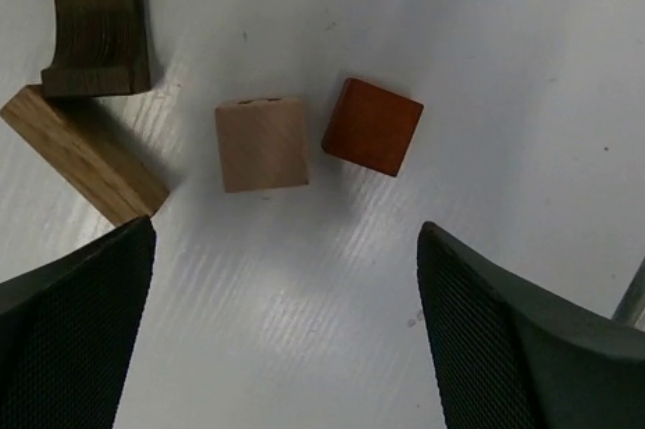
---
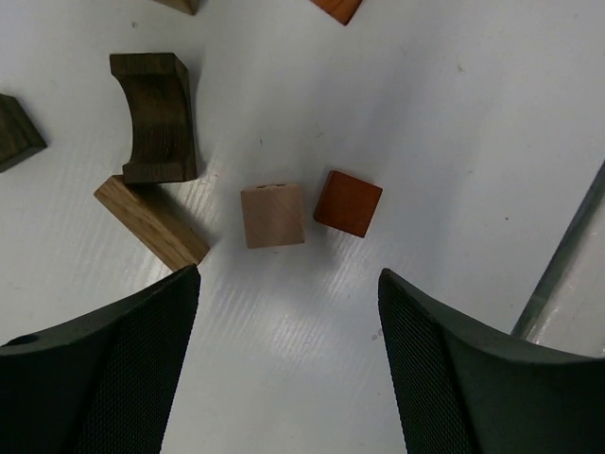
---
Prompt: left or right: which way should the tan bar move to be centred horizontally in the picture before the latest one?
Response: Right

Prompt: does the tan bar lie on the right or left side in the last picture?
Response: Left

